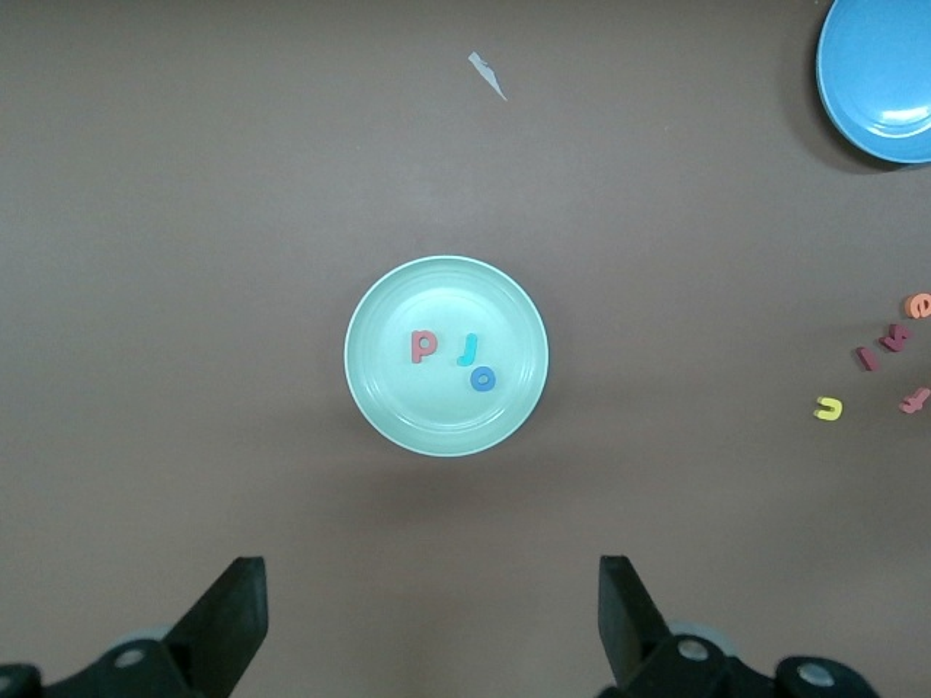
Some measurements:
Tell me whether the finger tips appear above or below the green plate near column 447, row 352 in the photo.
below
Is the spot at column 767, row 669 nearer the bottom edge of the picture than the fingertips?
yes
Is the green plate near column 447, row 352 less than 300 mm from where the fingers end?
no
